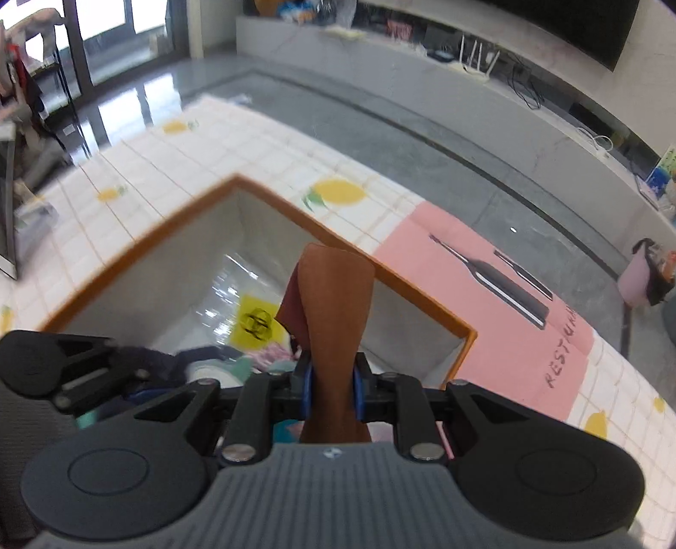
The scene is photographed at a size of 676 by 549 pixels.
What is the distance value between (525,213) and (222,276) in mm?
1165

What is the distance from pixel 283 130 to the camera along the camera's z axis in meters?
0.453

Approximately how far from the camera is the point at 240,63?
1661mm

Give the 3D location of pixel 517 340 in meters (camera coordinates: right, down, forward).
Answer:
(0.191, 0.069, 0.298)

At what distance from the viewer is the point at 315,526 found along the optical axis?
0.132 ft

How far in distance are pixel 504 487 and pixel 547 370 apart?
313mm

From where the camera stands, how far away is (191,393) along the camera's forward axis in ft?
0.245

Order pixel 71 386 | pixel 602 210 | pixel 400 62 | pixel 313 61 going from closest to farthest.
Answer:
1. pixel 71 386
2. pixel 602 210
3. pixel 400 62
4. pixel 313 61

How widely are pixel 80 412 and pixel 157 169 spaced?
38.4cm

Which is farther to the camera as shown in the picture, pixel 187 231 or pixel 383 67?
pixel 383 67

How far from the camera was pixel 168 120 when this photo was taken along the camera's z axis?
0.471 m

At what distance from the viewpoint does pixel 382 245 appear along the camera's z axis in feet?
1.140

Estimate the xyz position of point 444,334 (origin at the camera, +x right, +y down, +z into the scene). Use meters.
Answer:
(0.067, 0.037, 0.193)

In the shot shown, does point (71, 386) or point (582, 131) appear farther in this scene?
point (582, 131)

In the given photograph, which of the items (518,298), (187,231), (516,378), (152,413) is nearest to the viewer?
(152,413)

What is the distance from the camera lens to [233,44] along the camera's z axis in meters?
1.815

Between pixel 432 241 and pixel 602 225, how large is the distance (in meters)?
1.308

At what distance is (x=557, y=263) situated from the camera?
94.7 centimetres

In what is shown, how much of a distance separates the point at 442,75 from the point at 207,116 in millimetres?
1161

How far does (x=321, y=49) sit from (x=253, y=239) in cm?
167.1

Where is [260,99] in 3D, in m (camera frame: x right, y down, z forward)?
(-0.371, -0.851, 1.358)

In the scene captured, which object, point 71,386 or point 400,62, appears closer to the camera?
point 71,386

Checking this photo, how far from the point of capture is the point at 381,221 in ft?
1.208
